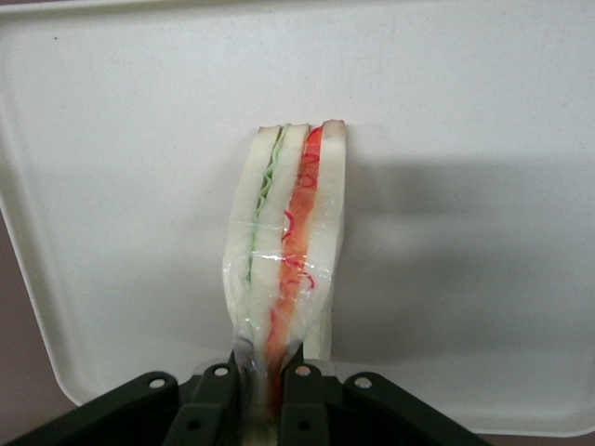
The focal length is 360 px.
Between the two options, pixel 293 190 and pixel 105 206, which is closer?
pixel 293 190

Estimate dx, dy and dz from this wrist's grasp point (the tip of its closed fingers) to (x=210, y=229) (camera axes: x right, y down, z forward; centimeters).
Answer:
(-4.3, -5.1, 5.8)

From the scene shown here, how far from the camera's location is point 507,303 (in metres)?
0.217

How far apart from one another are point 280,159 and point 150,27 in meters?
0.100

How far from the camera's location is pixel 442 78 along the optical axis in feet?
0.596

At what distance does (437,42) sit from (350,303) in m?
0.152

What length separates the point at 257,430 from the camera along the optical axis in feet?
0.390

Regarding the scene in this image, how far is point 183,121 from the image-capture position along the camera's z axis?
0.202m

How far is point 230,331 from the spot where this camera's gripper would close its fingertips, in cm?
9.0

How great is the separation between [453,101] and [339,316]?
0.461 feet

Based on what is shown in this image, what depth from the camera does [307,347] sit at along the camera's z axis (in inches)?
5.44

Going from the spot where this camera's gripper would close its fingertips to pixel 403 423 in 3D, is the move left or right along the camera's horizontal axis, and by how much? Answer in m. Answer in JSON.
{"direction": "right", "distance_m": 0.039}

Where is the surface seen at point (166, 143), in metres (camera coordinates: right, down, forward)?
(-0.077, -0.049, 0.207)

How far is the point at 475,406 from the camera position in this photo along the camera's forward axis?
0.243 m

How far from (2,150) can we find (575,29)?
1.041 feet

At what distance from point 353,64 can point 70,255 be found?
8.41 inches

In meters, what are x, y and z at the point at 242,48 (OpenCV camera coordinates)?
(-0.030, -0.093, 0.187)

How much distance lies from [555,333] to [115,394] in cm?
24.1

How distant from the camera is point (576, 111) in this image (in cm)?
18.1

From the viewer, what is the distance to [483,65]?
17.8 centimetres

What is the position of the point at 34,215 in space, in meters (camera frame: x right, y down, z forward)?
(-0.171, -0.008, 0.231)

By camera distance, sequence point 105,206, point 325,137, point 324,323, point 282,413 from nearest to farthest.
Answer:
point 282,413 → point 324,323 → point 325,137 → point 105,206

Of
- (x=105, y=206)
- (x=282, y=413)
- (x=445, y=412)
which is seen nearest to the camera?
(x=282, y=413)

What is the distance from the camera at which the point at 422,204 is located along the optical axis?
20.3 cm

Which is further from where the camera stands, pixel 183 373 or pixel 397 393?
pixel 183 373

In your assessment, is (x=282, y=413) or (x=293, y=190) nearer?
(x=282, y=413)

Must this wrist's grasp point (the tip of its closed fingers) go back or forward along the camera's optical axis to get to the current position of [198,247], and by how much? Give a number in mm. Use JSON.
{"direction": "forward", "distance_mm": 63}
